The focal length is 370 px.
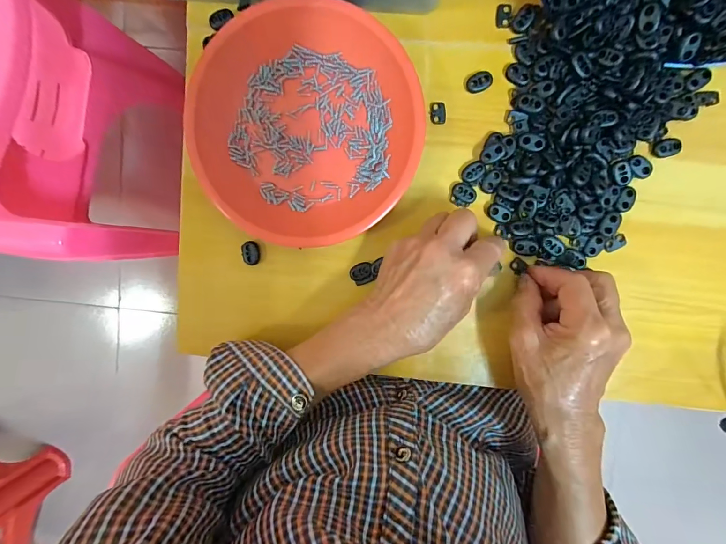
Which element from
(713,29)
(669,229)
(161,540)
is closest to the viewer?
(161,540)

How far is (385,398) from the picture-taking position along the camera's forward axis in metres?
0.333

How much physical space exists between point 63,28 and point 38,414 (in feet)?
3.681

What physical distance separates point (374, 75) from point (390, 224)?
126mm

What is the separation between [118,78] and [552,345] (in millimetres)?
755

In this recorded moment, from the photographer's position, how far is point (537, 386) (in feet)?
0.868

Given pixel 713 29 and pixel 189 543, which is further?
pixel 713 29

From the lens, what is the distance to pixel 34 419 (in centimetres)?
111.5

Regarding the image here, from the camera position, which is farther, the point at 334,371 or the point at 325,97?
the point at 325,97

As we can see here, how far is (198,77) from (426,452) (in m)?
0.348

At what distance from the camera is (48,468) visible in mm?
837

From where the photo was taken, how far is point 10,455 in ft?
3.327

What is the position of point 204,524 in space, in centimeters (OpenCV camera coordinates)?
(-10.6, 17.0, 24.7)

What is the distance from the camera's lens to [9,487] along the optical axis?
0.758 m

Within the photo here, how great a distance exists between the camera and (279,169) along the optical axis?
33.0 centimetres

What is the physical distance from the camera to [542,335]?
27.2cm

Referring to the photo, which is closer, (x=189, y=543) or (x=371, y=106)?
(x=189, y=543)

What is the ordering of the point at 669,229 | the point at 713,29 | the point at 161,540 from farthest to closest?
the point at 669,229, the point at 713,29, the point at 161,540

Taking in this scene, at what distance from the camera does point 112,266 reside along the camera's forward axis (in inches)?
42.29

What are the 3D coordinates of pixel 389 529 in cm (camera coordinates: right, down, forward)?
(1.8, 17.4, 24.5)

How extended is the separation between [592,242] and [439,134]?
163 mm

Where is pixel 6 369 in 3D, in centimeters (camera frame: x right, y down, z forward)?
(-99.7, 27.4, 104.9)

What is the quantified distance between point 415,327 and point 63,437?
4.639 ft
